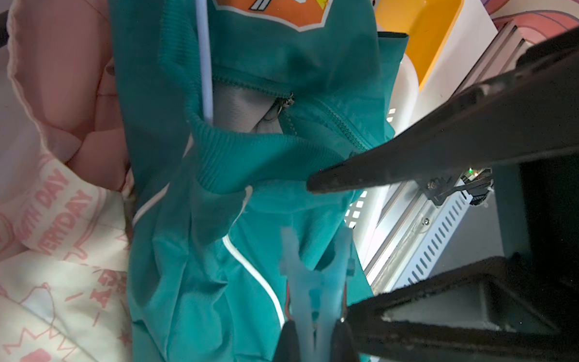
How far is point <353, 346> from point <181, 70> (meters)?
0.122 meters.
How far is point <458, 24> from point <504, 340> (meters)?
0.583 meters.
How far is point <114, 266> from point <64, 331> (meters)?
0.036 meters.
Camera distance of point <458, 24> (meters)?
0.532 meters.
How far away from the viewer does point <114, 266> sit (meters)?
0.195 meters.
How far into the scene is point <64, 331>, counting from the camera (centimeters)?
18.3 centimeters.
